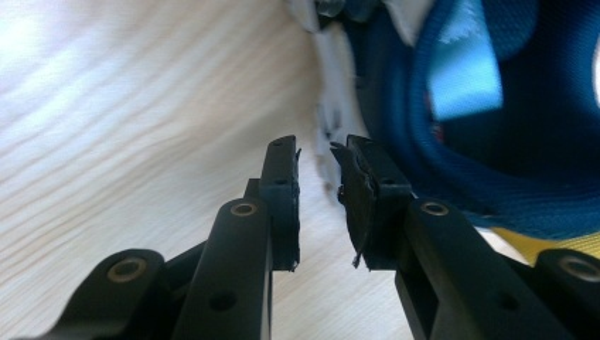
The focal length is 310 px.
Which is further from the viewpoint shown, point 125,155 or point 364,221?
point 125,155

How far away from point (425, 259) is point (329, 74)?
10.2 centimetres

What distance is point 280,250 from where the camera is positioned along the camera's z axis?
88mm

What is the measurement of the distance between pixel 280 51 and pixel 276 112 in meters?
0.030

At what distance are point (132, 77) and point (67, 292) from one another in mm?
109

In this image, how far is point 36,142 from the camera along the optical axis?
138mm

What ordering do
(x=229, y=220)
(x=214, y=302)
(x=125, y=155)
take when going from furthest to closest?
1. (x=125, y=155)
2. (x=229, y=220)
3. (x=214, y=302)

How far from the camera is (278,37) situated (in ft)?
0.490

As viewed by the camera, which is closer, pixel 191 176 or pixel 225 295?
pixel 225 295

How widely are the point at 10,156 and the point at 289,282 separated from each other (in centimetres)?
14.5

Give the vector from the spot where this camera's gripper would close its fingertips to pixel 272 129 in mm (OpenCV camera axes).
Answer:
(-19, -16, 47)

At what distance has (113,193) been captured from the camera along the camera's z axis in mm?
146

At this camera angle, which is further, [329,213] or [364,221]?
[329,213]

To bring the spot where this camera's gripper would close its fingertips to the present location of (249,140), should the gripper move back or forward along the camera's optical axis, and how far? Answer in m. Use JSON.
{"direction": "forward", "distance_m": 0.046}

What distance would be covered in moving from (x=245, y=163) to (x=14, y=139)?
4.02 inches

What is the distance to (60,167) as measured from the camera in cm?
14.1

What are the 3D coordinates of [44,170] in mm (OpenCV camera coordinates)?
(-118, 0, 140)

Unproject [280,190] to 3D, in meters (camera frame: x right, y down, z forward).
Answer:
(-0.005, 0.005, 0.082)

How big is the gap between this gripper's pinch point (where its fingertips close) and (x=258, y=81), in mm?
63

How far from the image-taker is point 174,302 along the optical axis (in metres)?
0.063

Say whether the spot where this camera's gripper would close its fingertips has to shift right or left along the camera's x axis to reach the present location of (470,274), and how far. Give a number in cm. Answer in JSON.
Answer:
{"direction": "right", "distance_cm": 2.7}

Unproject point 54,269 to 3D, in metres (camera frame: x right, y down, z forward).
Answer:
(-0.118, 0.048, 0.147)

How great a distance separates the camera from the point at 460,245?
6.4 centimetres

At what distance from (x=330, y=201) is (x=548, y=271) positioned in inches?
4.30

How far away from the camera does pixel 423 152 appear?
102 mm

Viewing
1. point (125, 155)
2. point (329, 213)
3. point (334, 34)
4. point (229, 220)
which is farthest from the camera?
point (329, 213)

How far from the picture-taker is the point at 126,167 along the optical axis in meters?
0.146
